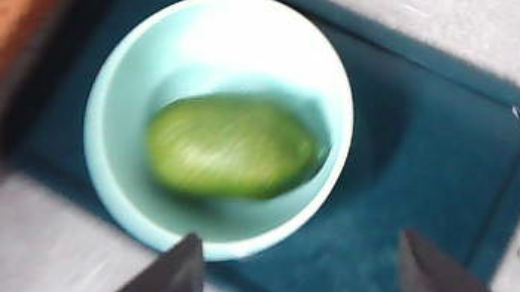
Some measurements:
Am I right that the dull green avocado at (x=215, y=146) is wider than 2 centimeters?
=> yes
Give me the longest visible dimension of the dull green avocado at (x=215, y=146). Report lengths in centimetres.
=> 8.0 centimeters
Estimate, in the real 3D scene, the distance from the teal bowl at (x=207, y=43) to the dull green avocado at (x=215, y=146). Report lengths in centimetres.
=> 6.2 centimeters
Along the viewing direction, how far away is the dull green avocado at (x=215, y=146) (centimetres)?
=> 30.2 centimeters
